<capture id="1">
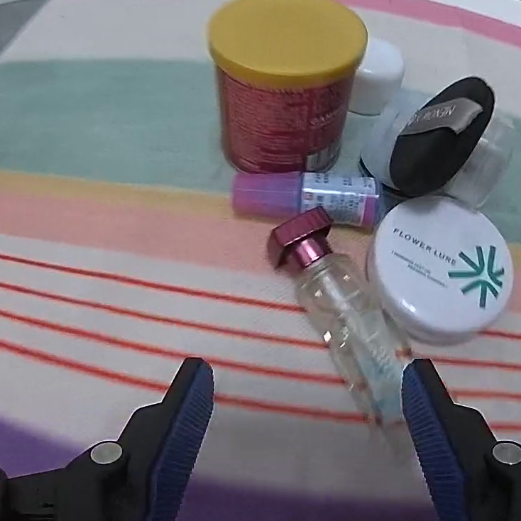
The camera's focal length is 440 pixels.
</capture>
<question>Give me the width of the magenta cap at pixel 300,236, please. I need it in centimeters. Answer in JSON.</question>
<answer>{"estimate_cm": 1.6}</answer>
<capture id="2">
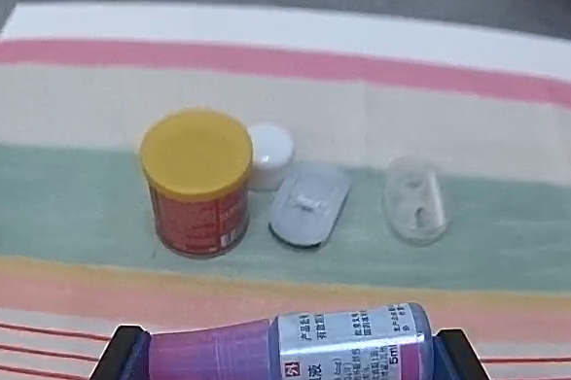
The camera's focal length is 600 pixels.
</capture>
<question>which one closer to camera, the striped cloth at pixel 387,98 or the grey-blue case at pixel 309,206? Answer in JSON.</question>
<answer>{"estimate": "grey-blue case"}</answer>
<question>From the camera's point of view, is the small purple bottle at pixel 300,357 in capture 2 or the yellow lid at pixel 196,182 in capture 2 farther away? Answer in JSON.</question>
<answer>{"estimate": "yellow lid"}</answer>
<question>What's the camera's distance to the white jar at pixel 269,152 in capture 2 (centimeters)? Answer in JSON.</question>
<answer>{"estimate_cm": 34.7}</answer>
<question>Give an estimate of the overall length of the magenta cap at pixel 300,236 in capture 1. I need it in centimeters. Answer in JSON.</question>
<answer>{"estimate_cm": 2.5}</answer>
